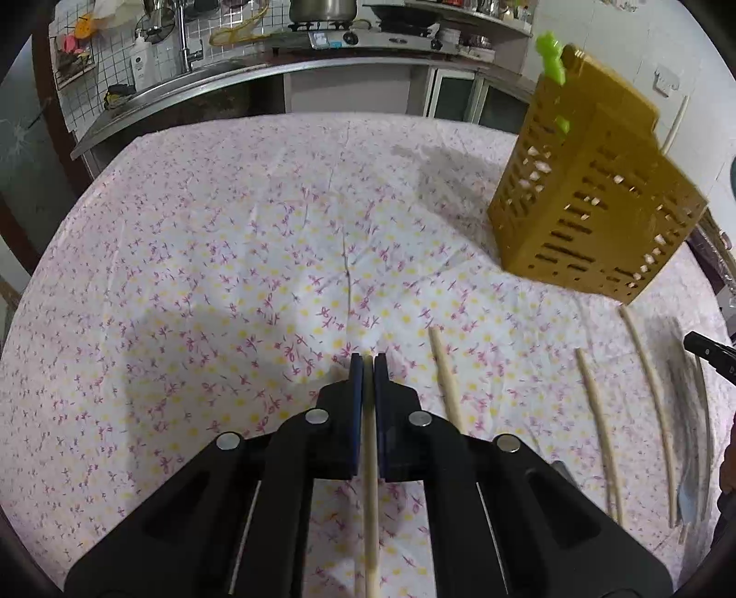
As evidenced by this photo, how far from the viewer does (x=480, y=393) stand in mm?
132

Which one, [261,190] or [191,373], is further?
[261,190]

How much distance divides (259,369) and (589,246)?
214 mm

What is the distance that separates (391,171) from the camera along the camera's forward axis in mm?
228

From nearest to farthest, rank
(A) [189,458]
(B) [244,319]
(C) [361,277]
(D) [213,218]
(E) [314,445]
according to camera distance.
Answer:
(E) [314,445], (A) [189,458], (B) [244,319], (C) [361,277], (D) [213,218]

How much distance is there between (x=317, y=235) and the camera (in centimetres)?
17.8

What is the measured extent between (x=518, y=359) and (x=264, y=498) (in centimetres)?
14.7

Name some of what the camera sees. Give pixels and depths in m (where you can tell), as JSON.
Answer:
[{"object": "floral-clothed desk", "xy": [206, 230], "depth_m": 0.175}, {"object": "chopstick", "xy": [370, 483], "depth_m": 0.096}, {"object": "green utensil", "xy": [552, 58]}, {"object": "yellow slotted utensil holder", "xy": [593, 197], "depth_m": 0.119}]

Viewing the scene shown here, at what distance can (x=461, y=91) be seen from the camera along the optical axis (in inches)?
39.90

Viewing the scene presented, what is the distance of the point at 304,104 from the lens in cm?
73.3

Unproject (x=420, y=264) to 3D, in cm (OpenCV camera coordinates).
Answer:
(3.2, -1.8, 17.1)

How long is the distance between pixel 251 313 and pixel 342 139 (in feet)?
0.692

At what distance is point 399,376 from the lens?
0.134 m

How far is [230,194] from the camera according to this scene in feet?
0.654

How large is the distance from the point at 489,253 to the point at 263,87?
855mm

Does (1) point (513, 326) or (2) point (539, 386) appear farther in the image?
(1) point (513, 326)

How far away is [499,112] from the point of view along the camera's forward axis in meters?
1.034

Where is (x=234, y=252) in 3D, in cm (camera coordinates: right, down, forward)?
(-8.5, -2.6, 16.6)
